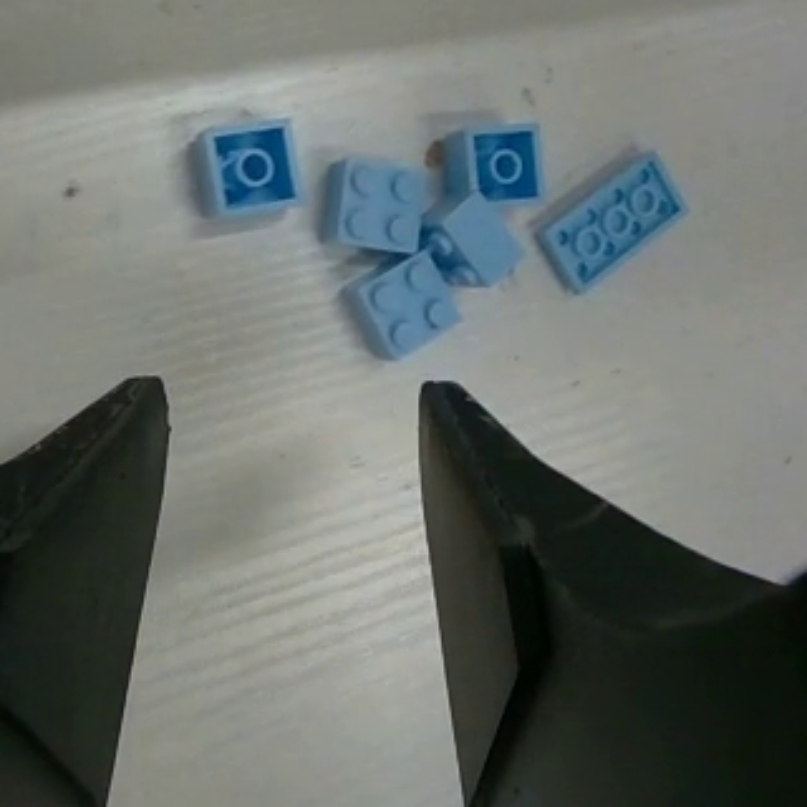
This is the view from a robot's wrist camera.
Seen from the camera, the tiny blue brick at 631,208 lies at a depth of 20.5 centimeters.
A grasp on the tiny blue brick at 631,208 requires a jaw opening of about 1.6 centimeters.
